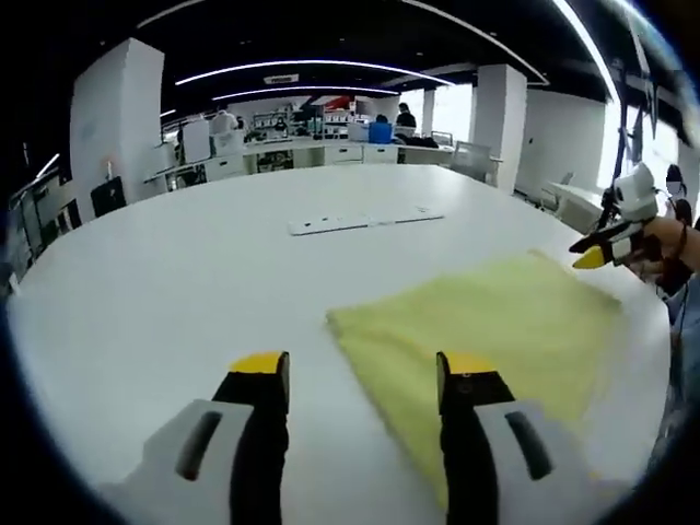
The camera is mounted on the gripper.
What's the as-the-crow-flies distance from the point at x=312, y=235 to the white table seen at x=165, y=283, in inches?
9.5 in

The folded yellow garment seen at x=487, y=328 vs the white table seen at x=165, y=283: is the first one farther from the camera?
nope

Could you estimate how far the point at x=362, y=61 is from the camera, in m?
3.839 m

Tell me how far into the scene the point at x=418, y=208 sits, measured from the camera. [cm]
48.1 cm

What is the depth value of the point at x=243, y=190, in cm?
59.4 cm

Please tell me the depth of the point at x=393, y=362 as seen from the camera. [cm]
16.8 cm

